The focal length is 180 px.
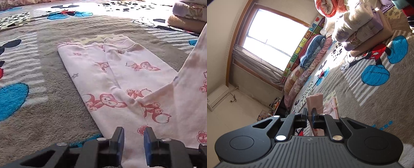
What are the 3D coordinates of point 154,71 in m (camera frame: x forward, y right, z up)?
(0.280, 0.079, 0.020)

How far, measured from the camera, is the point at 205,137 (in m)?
0.15

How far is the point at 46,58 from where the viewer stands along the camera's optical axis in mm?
339

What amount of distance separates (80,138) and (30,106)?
0.09 m

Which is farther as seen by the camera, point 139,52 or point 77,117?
point 139,52

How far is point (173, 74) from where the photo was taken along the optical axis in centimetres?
27.1

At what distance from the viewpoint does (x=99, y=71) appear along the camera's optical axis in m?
0.28

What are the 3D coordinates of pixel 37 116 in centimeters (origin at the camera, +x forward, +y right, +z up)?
(20.7, -8.0, -3.7)

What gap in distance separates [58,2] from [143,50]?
2.860 feet

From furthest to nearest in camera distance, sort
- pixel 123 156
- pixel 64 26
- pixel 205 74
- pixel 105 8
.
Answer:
pixel 105 8
pixel 64 26
pixel 205 74
pixel 123 156

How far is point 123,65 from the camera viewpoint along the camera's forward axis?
0.30m

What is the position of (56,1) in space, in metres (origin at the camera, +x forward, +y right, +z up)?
(1.087, -0.320, 0.532)

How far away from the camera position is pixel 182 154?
0.253 feet

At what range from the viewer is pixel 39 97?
0.23 metres

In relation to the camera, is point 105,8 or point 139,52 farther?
point 105,8

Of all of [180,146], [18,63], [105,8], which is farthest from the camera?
[105,8]

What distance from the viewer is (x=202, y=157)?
7.5 cm

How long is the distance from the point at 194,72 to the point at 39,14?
2.401 ft

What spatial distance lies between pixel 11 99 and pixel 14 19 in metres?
0.64

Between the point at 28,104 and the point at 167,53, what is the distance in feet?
0.92

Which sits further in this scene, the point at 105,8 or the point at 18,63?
the point at 105,8

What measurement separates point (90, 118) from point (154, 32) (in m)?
0.37

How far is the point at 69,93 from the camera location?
0.800 feet
